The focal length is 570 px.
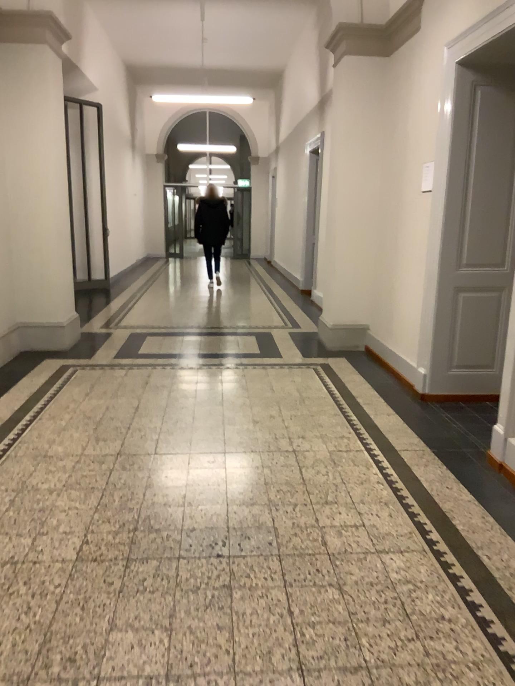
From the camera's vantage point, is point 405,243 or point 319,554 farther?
point 405,243

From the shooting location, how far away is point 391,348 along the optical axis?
4934 mm

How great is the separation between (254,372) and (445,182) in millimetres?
2106

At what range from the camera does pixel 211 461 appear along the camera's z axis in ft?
10.3

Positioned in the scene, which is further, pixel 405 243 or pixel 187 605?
pixel 405 243

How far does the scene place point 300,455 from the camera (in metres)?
3.24

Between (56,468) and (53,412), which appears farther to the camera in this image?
(53,412)

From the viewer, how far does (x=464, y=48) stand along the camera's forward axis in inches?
140

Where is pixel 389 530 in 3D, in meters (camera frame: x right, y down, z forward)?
(0.57, 0.84, 2.46)

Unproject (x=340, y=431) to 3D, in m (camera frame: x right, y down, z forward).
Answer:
(0.53, 0.60, 3.59)

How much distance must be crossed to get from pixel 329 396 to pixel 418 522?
5.82 feet

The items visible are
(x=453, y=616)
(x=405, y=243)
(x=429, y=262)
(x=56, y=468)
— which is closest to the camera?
(x=453, y=616)

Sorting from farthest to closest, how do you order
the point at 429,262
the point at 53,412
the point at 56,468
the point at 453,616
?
the point at 429,262, the point at 53,412, the point at 56,468, the point at 453,616

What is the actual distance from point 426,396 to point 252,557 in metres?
2.39

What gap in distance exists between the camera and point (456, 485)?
2844 millimetres

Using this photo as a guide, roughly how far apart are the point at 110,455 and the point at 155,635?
1439 millimetres

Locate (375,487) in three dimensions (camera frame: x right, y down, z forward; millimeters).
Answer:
(595, 761, 2852)

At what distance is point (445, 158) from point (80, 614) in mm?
3478

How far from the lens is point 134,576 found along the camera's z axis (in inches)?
84.0

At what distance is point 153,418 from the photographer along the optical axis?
3.75 m

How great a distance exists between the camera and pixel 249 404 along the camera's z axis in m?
4.07

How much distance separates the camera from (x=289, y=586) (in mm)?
2084

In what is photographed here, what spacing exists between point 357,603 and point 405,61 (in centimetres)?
450
